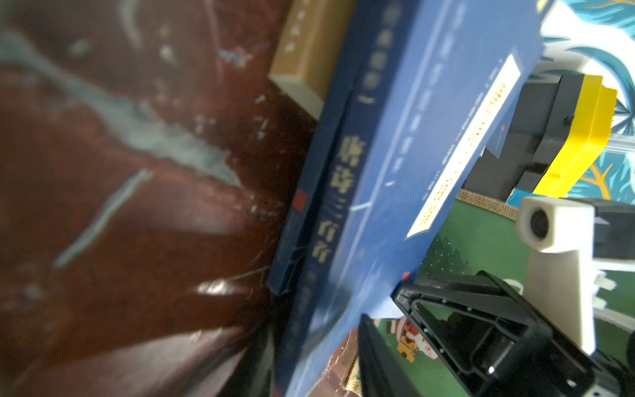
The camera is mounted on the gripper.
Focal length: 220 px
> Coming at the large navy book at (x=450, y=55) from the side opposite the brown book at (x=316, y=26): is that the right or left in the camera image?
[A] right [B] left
A
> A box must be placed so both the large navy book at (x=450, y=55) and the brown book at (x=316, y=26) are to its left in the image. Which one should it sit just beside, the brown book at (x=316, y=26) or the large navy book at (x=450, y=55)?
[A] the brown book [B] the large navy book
B
